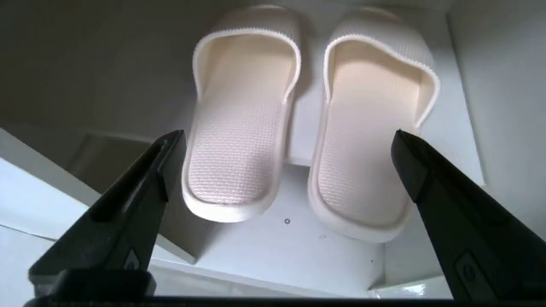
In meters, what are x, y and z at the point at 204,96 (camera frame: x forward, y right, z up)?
(0.251, -0.061, 0.050)

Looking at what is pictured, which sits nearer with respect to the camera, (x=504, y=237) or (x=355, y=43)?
(x=504, y=237)

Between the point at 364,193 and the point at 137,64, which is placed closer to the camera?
the point at 364,193

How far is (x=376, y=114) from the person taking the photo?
23.5cm

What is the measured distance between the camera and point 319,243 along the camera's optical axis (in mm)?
423

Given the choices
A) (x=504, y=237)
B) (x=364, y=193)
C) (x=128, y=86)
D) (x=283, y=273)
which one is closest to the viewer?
(x=504, y=237)

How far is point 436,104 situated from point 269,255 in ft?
1.00

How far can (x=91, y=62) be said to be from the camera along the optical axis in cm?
29.0

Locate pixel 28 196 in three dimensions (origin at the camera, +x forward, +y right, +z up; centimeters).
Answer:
(20.2, -17.9, -3.2)

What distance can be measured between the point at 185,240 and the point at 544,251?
43.5cm

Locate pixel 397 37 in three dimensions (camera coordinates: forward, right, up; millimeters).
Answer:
(230, 104, 96)

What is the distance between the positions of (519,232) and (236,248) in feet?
1.29

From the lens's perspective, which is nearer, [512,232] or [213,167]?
[512,232]

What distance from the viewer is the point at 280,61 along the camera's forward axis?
255 mm

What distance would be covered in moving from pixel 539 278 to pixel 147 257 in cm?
10.7

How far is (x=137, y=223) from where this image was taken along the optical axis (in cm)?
8.5

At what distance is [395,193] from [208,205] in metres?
0.13

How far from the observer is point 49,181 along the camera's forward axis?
166 mm

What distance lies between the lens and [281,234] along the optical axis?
43.3cm

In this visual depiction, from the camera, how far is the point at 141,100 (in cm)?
27.1

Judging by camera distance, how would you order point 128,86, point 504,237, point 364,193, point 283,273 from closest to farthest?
point 504,237 → point 364,193 → point 128,86 → point 283,273

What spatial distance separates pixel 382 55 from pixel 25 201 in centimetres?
32.0

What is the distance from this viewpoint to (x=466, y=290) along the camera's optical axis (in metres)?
0.08
